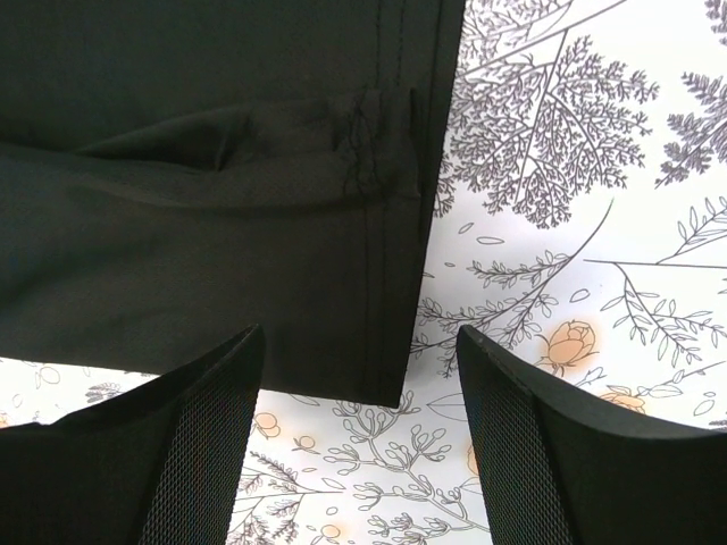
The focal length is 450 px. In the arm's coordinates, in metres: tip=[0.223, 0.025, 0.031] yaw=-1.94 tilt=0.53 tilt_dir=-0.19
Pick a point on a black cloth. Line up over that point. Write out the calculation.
Black cloth: at (220, 165)
Going straight down, the gripper lands at: (366, 310)
Gap right in the image: about -0.049 m
Gap up in the image: about 0.053 m
Image right, in the arm's axes = (cos(yaw), sin(yaw)) = (cos(-1.94), sin(-1.94)) = (-0.361, -0.933)
Image up, in the arm's axes = (-sin(yaw), cos(yaw)) = (0.933, -0.361)
Move = gap right * image right + gap up * image up = -0.049 * (-0.361, -0.933) + 0.053 * (0.933, -0.361) = (0.067, 0.027) m
Goal = tip + move = (0.223, 0.025) + (0.067, 0.027) = (0.290, 0.052) m
Distance to move = sqrt(0.067^2 + 0.027^2) = 0.072 m
Lined up already (within 0.02 m)? 0.072 >= 0.02, so no
